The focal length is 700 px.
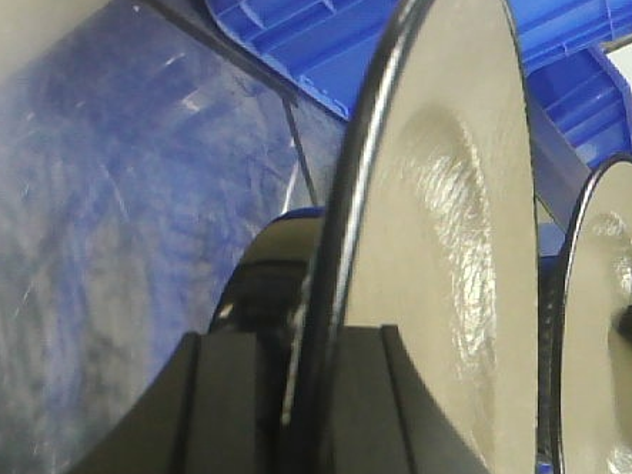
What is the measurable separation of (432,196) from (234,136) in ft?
1.160

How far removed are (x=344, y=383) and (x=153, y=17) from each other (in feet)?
1.435

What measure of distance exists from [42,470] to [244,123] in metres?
0.332

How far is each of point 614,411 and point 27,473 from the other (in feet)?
0.987

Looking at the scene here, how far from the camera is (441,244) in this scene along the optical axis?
0.669 feet

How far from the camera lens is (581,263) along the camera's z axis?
0.379m

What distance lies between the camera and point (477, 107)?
197 millimetres

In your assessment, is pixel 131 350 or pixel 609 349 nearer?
pixel 131 350

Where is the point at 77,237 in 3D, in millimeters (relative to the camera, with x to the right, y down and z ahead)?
(-114, 0, 333)

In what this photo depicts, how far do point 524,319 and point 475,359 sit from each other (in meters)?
0.037

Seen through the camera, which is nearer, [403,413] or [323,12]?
[403,413]

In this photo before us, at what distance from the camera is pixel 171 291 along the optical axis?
1.279ft

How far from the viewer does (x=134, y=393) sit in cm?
33.7

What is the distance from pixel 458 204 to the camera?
211 millimetres

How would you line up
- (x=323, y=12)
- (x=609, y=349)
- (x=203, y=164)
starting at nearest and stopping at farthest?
(x=609, y=349) < (x=203, y=164) < (x=323, y=12)

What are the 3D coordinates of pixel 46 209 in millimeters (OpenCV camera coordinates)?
(-124, -13, 321)

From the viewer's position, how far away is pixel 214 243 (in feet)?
1.472

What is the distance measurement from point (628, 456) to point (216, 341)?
14.68 inches

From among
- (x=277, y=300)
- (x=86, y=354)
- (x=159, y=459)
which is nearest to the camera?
(x=159, y=459)

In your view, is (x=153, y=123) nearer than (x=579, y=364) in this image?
No

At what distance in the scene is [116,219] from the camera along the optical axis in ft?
1.199

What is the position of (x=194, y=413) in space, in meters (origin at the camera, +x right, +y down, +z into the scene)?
(-0.015, 0.022, 0.090)

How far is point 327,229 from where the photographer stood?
98 mm
